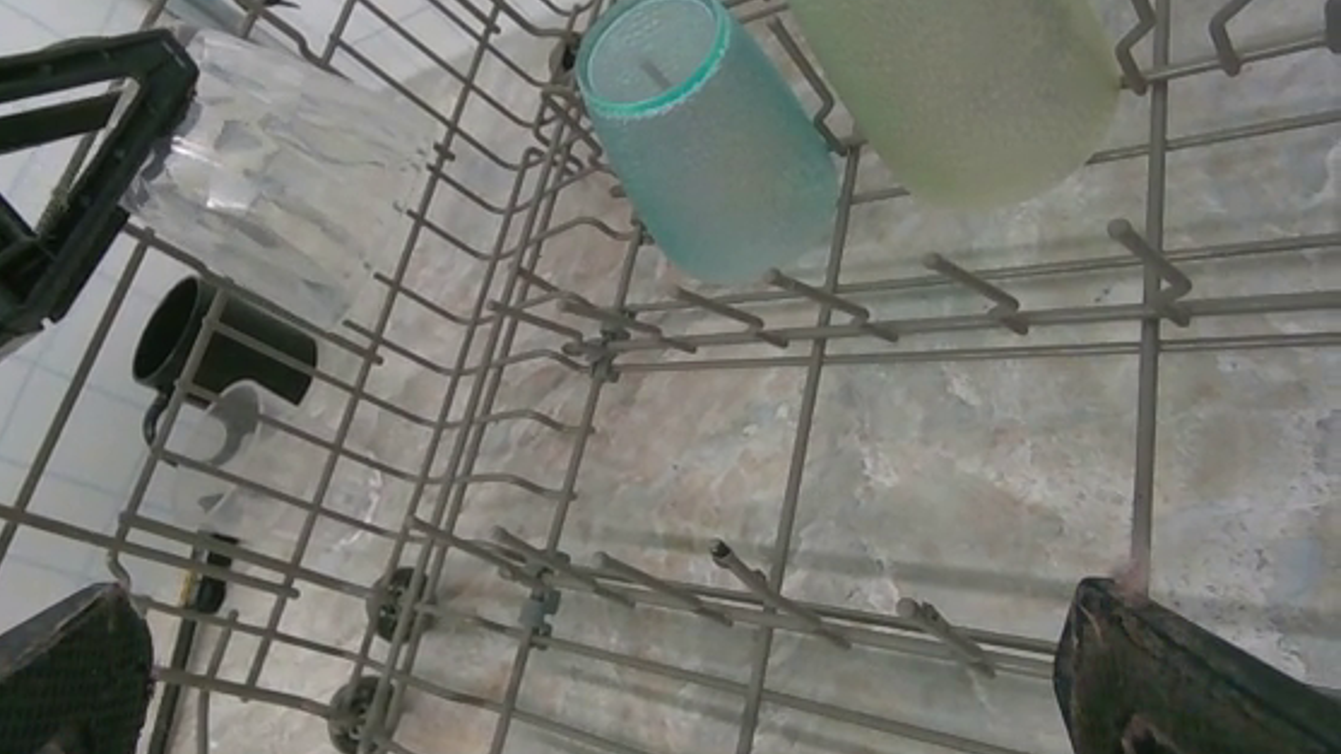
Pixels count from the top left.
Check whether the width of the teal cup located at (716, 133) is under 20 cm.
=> Yes
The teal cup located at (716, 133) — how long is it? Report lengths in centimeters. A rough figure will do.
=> 11 cm
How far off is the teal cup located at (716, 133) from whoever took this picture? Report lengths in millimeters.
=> 306 mm
